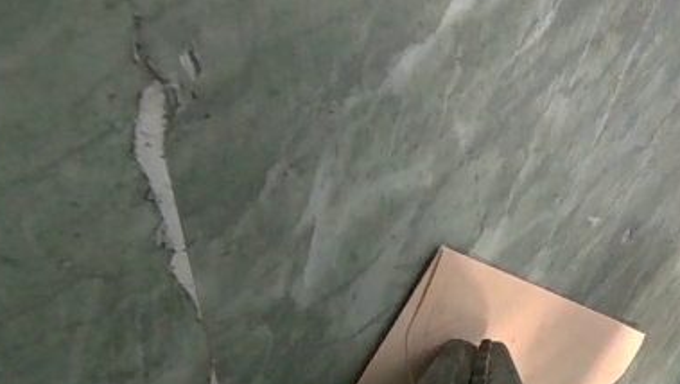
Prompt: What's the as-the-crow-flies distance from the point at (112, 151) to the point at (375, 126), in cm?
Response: My estimate is 3.3 cm.

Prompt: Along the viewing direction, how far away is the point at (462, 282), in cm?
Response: The depth is 13.3 cm.

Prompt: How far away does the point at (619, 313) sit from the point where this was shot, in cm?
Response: The point at (619, 313) sits about 22.5 cm away.

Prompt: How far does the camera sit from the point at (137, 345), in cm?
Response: Approximately 8.7 cm.

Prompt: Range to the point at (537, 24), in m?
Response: Maybe 0.109 m.

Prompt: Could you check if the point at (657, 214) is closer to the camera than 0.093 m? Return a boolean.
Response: False

